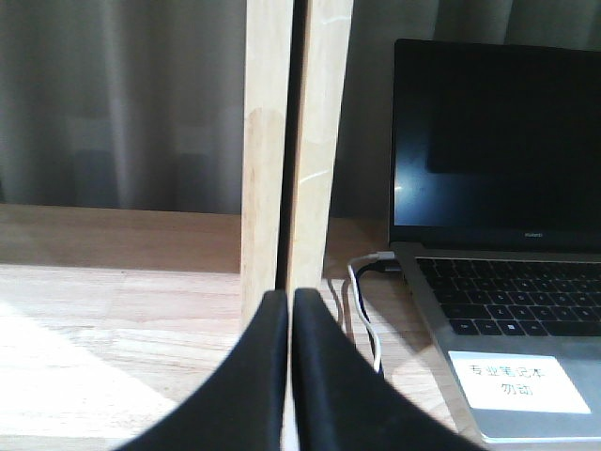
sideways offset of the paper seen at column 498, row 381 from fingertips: Right by 14.4 cm
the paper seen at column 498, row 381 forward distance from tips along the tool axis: 15.1 cm
